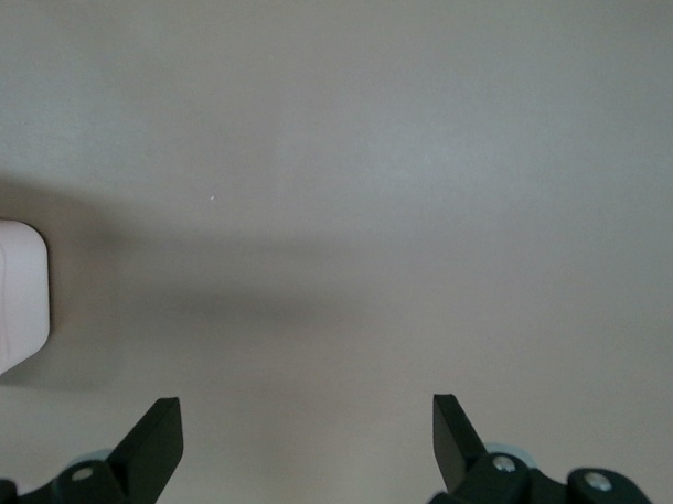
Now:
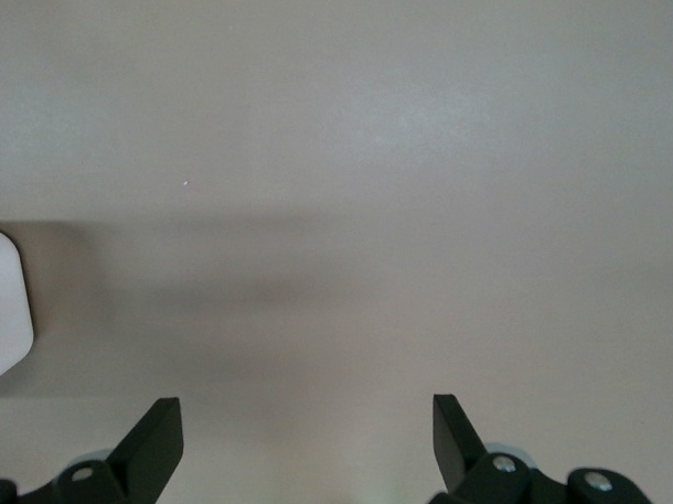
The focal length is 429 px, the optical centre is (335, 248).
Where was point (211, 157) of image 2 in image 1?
[239, 175]
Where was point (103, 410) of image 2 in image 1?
[105, 412]
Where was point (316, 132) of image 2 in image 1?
[341, 161]
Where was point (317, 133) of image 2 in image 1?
[342, 162]
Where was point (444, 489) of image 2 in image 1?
on the gripper
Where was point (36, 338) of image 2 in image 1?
[52, 332]
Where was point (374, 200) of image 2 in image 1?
[392, 230]
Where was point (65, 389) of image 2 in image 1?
[72, 387]
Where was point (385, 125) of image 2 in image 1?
[409, 159]
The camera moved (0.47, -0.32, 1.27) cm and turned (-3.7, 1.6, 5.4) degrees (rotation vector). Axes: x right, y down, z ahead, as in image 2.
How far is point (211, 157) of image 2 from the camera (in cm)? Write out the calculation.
Match in image 1: (239, 175)
Lens distortion: small
With the camera's turn undone = (239, 175) rotated by (3.7, -1.6, -5.4) degrees = (217, 156)
Shift in x = 217 - 211 = 6 px, too small to triangulate
Depth: about 55.2 cm
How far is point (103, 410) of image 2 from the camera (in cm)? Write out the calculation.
Match in image 1: (105, 412)
Lens distortion: small
With the camera's turn undone = (105, 412) rotated by (3.7, -1.6, -5.4) degrees = (110, 404)
Shift in x = 110 - 103 = 7 px, too small to triangulate
Depth: about 62.4 cm
